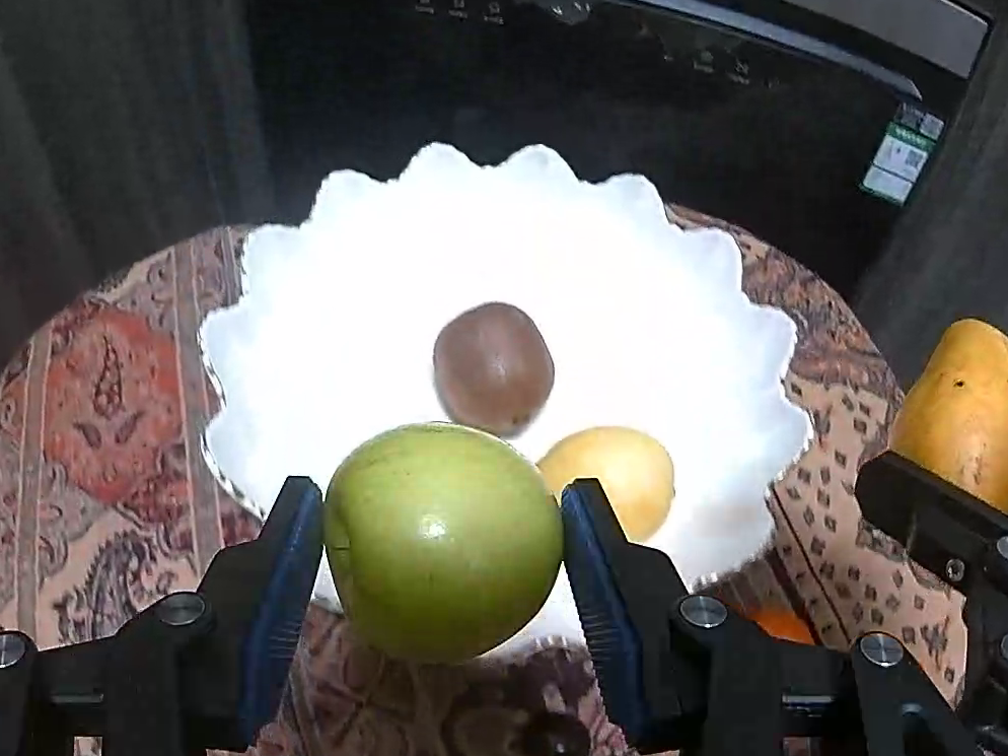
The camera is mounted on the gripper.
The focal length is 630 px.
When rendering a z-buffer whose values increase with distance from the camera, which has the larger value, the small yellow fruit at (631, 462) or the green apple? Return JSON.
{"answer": "the small yellow fruit"}
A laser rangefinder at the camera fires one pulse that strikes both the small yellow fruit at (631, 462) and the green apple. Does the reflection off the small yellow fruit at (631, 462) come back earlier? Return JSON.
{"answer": "no"}
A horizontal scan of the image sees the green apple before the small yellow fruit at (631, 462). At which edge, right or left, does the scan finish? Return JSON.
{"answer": "right"}
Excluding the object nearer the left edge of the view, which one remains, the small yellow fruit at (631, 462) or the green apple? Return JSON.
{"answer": "the small yellow fruit"}
